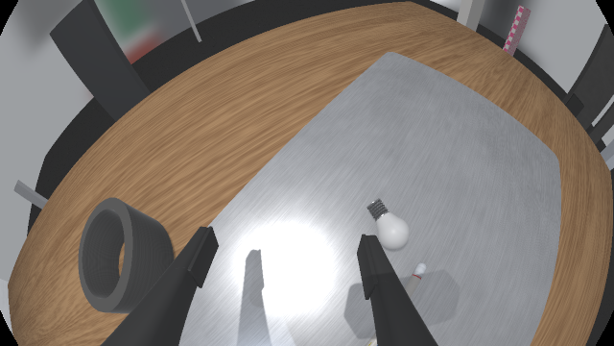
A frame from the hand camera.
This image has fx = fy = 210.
**If I'm looking through this camera, how far away is the bulb seen at column 389, row 226? Reply in plain English.**
I'd estimate 12.2 cm.

**What's the range from the camera to point column 103, row 151? Reply in plain English.**
I'd estimate 23.3 cm.

**How big is the depth gap between point column 129, row 184 and point column 393, row 242? Reply in plain English.**
Around 7.1 cm, I think.

**Find the depth of point column 138, row 152. Reply in plain English.**
The camera is 21.3 cm from point column 138, row 152.

